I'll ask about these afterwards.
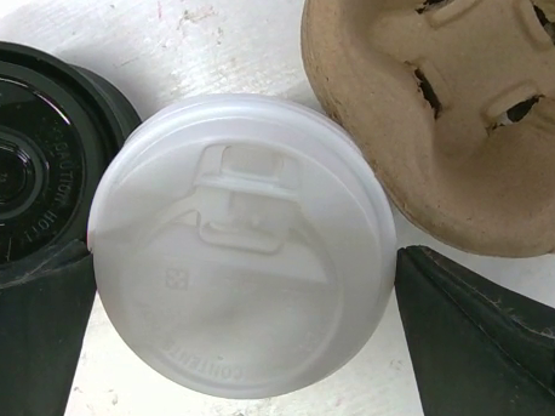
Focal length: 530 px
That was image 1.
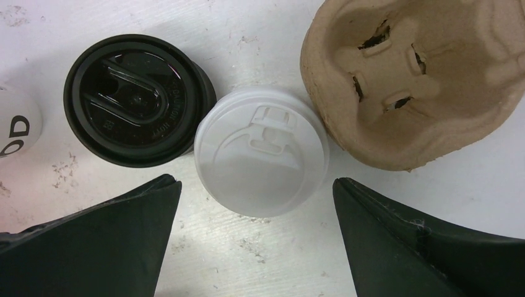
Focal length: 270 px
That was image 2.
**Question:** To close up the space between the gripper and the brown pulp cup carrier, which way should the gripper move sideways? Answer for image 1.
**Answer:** right

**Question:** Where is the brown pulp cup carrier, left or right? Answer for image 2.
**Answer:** right

